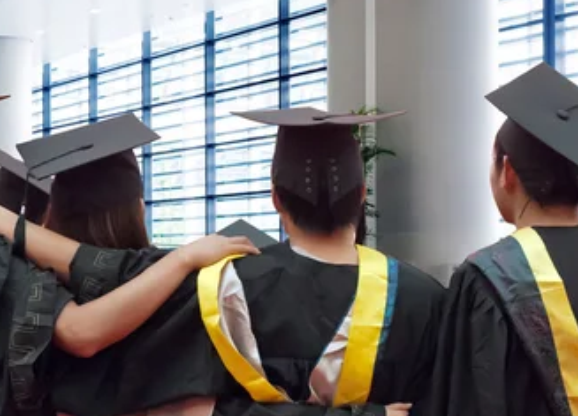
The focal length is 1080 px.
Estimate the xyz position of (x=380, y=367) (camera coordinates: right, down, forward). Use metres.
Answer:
(0.20, 0.35, 2.36)

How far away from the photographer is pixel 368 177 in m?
10.7

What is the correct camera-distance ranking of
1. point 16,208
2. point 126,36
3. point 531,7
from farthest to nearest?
point 126,36
point 531,7
point 16,208

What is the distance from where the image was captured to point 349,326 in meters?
2.32

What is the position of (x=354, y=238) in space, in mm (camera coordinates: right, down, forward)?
(151, 69, 2490)

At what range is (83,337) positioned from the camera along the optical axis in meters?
2.36

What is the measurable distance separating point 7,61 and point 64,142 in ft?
53.7

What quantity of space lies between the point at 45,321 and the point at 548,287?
3.62 feet

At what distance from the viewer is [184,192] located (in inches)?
795

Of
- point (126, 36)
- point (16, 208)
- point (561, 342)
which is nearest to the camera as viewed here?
point (561, 342)

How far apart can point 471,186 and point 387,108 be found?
1.08m

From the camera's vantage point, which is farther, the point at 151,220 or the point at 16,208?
the point at 151,220

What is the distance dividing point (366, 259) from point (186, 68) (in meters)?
17.7

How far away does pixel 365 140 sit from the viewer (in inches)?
415

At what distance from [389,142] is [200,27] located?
979 cm

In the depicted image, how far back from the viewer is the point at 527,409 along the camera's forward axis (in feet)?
7.76

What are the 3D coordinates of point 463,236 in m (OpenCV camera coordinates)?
(1.65, 0.27, 10.16)

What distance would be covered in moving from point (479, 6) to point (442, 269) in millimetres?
2497

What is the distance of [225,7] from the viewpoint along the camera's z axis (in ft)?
60.4

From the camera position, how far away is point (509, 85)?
8.59 feet

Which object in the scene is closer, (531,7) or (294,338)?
(294,338)

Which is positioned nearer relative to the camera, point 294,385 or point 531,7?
point 294,385

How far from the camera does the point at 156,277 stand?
7.65 feet
